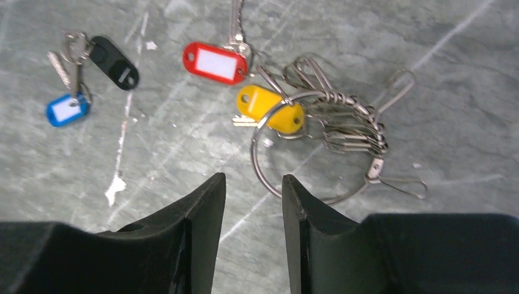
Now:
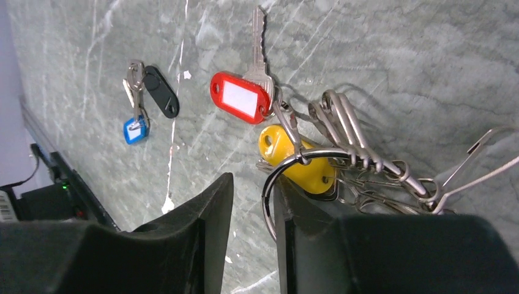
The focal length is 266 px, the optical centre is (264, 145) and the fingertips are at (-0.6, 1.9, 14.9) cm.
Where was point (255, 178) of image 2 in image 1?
[230, 134]
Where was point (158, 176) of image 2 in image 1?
[103, 156]
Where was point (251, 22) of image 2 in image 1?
[230, 0]
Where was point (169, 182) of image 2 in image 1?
[120, 160]
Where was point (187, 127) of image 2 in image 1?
[149, 98]
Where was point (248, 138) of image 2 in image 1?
[222, 99]
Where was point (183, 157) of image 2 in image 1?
[143, 129]
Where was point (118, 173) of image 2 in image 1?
[28, 167]
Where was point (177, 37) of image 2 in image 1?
[140, 8]
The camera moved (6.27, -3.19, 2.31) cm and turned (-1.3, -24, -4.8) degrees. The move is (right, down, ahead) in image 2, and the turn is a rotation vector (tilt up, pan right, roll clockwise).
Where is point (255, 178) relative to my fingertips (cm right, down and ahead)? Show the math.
Match in image 1: (230, 134)
Lens distortion: small
Without the rotation = (230, 134) rotated by (1.3, 24, 4.8) degrees = (345, 129)
Parallax in x = 345 - 255 = 90 px
Pixels from centre = 345 - 264 = 81 px
Depth = (focal length * move right - pixels from centre * move ahead) / parallax = (266 * 6.27 - 81 * 2.31) / 90 = (1667.82 - 187.11) / 90 = 1480.71 / 90 = 16.5 cm
Right of the camera = (x - centre x) * depth / focal length = (255 - 264) * 16.5 / 266 = -0.6 cm
Down from the camera = (y - centre y) * depth / focal length = (178 - 145) * 16.5 / 266 = 2.0 cm
Offset = (right, down, depth) - fingertips = (-0.6, 2.0, 16.5) - (-0.6, 1.9, 14.9) = (0.0, 0.1, 1.6) cm
Between the fingers? maybe
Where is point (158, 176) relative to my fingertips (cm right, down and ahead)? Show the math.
Match in image 1: (103, 156)
Lens distortion: small
Without the rotation = (103, 156) rotated by (1.3, 24, 4.8) degrees = (230, 141)
Parallax in x = 230 - 158 = 72 px
Pixels from centre = 230 - 264 = -34 px
Depth = (focal length * move right - pixels from centre * move ahead) / parallax = (266 * 6.27 - (-34) * 2.31) / 72 = (1667.82 - (-78.54)) / 72 = 1746.36 / 72 = 24.3 cm
Right of the camera = (x - centre x) * depth / focal length = (158 - 264) * 24.3 / 266 = -9.7 cm
Down from the camera = (y - centre y) * depth / focal length = (176 - 145) * 24.3 / 266 = 2.8 cm
Offset = (right, down, depth) - fingertips = (-9.7, 2.8, 24.3) - (-0.6, 1.9, 14.9) = (-9.1, 0.9, 9.4) cm
Between the fingers? no
